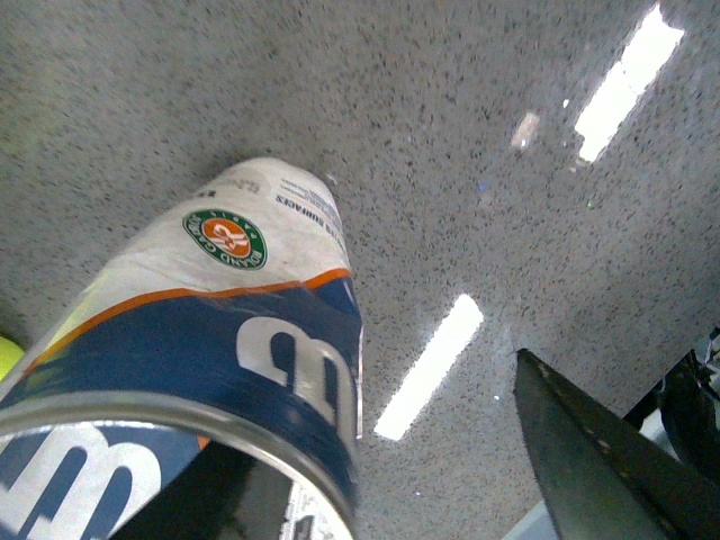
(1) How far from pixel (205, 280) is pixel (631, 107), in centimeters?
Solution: 24.1 centimeters
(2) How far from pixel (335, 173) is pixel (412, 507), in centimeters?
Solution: 28.6 centimeters
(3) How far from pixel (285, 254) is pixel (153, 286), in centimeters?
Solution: 5.2 centimeters
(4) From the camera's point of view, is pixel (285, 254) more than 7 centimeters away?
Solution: yes
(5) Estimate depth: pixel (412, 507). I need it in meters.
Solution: 0.374 meters
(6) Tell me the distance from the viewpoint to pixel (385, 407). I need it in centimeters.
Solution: 32.6 centimeters
